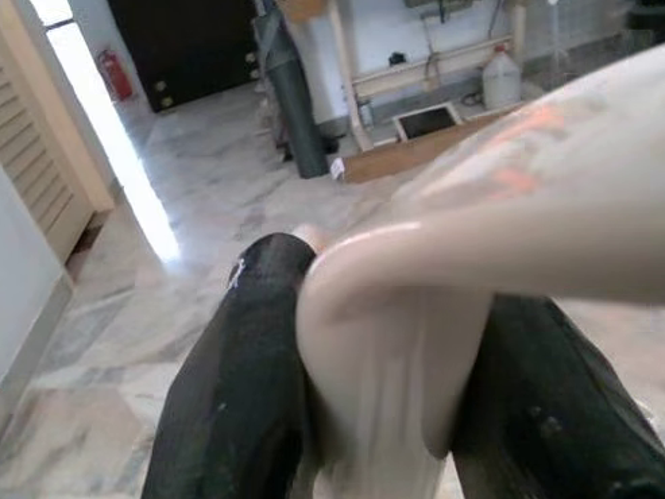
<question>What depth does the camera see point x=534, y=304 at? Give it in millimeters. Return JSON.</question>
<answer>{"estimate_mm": 67}</answer>
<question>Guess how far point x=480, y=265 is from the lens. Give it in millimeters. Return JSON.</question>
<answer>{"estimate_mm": 67}</answer>
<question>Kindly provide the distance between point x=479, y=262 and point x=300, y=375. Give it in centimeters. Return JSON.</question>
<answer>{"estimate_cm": 2.6}</answer>
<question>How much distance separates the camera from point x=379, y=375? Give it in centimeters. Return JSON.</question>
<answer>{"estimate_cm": 6.2}</answer>
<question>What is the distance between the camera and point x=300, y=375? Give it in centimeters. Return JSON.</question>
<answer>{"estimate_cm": 6.4}</answer>
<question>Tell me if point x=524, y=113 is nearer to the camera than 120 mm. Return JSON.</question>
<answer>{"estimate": true}</answer>
